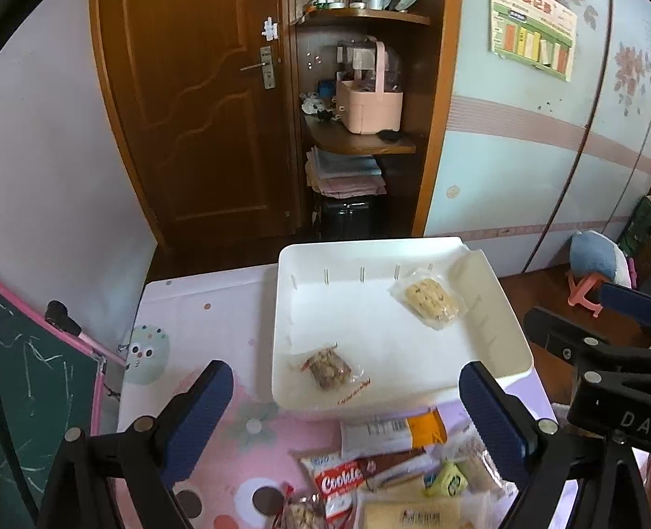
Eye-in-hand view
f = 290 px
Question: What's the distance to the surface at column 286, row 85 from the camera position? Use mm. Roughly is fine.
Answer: 1078

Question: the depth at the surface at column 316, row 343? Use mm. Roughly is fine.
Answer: 413

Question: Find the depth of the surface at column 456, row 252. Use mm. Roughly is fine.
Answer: 454

